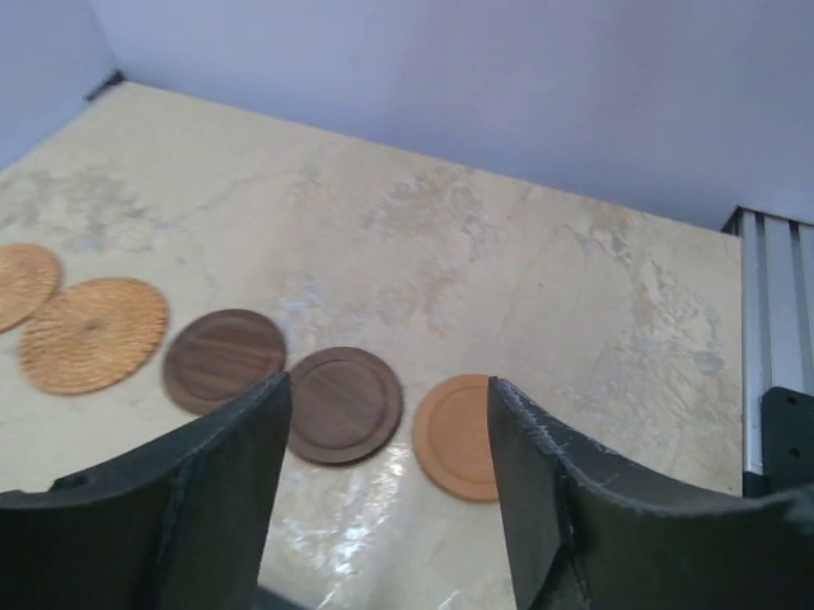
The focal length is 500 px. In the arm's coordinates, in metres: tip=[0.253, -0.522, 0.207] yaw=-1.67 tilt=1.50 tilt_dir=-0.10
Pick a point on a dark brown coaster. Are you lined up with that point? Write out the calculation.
Dark brown coaster: at (346, 418)
Where the gripper would land, going straight down: (408, 543)
Offset right in the image ≈ -0.042 m
Offset up in the image ≈ 0.078 m
Image right, in the arm's axes = (cos(yaw), sin(yaw)) = (cos(-1.67), sin(-1.67)) = (-0.099, -0.995)
Image up, in the arm's axes = (-sin(yaw), cos(yaw)) = (0.995, -0.099)
Move = offset right * image right + offset up * image up = -0.042 * (-0.099, -0.995) + 0.078 * (0.995, -0.099) = (0.082, 0.034) m
New position = tip + move = (0.253, -0.522) + (0.082, 0.034) = (0.335, -0.488) m
Distance to move = sqrt(0.082^2 + 0.034^2) = 0.089 m
Lined up (within 0.02 m)? 0.089 >= 0.02, so no
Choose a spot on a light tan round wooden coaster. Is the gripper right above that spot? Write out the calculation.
Light tan round wooden coaster: at (99, 329)
Where the gripper would land, going straight down: (408, 543)
Offset right in the image ≈ -0.240 m
Offset up in the image ≈ 0.153 m
Image right, in the arm's axes = (cos(yaw), sin(yaw)) = (cos(-1.67), sin(-1.67)) = (-0.099, -0.995)
Image up, in the arm's axes = (-sin(yaw), cos(yaw)) = (0.995, -0.099)
Move = offset right * image right + offset up * image up = -0.240 * (-0.099, -0.995) + 0.153 * (0.995, -0.099) = (0.176, 0.224) m
New position = tip + move = (0.253, -0.522) + (0.176, 0.224) = (0.429, -0.298) m
Distance to move = sqrt(0.176^2 + 0.224^2) = 0.285 m
Lined up (within 0.02 m)? 0.285 >= 0.02, so no
